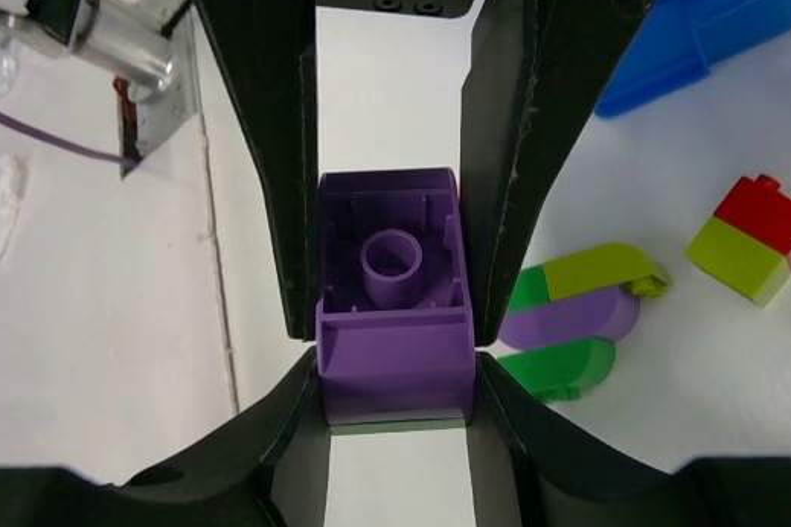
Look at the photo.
**Question:** After a horizontal flip of the image, would the green brick @ (557, 372) sit on the right side of the purple brick @ (393, 316)?
[1] no [2] yes
**Answer:** 1

**Question:** To swap the yellow-green lego @ (723, 250) and the green brick @ (557, 372), which way should someone at the camera slide the yellow-green lego @ (723, 250), right or left?
[1] left [2] right
**Answer:** 1

**Question:** If the purple brick @ (393, 316) tows the yellow-green lego @ (723, 250) behind it, which way is the pair heading in the image, right or left?
[1] right [2] left
**Answer:** 2

**Question:** Which of the purple brick @ (393, 316) or the green brick @ (557, 372) could a straight wire from the camera reach using the shorter length?
[1] the purple brick [2] the green brick
**Answer:** 1

**Question:** Suppose someone insists the purple brick @ (393, 316) is not closer to the camera than the yellow-green lego @ (723, 250). Are they wrong or right?
[1] wrong [2] right
**Answer:** 1

